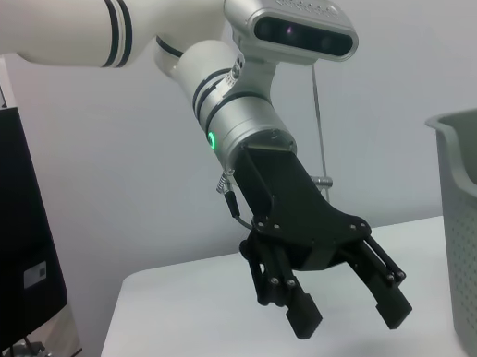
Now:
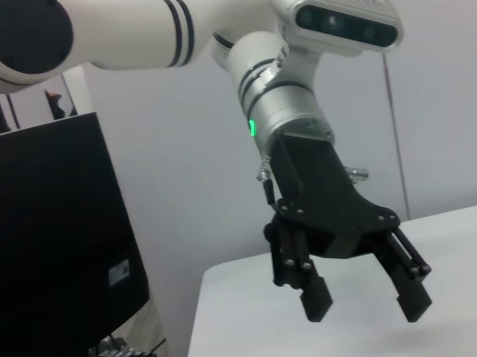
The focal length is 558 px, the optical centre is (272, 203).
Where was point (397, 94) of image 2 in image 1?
[325, 111]
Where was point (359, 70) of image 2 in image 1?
[289, 85]
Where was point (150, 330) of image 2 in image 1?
[70, 334]
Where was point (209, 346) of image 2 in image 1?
[121, 355]
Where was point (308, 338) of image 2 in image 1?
[222, 349]
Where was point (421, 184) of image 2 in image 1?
[345, 200]
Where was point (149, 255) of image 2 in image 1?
[67, 258]
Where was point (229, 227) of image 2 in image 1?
[153, 233]
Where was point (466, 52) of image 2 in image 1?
[391, 75]
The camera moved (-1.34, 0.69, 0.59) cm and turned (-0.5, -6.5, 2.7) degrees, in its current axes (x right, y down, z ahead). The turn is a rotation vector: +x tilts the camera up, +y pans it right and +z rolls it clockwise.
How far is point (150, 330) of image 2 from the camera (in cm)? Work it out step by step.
Same point in image 1: (70, 334)
Lens distortion: small
Without the rotation = (70, 334) rotated by (0.5, 6.5, -2.7) degrees = (145, 332)
Parallax in x = 145 - 150 = -5 px, too small to triangulate
Depth ≈ 214.1 cm
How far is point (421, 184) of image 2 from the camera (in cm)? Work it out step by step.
Same point in image 1: (345, 200)
Lens distortion: small
Without the rotation = (345, 200) rotated by (0.5, 6.5, -2.7) degrees = (410, 190)
Parallax in x = 410 - 421 = -11 px
Pixels from centre = 410 - 272 = 138 px
Depth = (focal length × move right - pixels from centre × move ahead) / parallax = (558 × (-1.34) - 138 × 0.59) / (-11) = (-747.72 - 81.42) / (-11) = -829.14 / (-11) = 75.4 cm
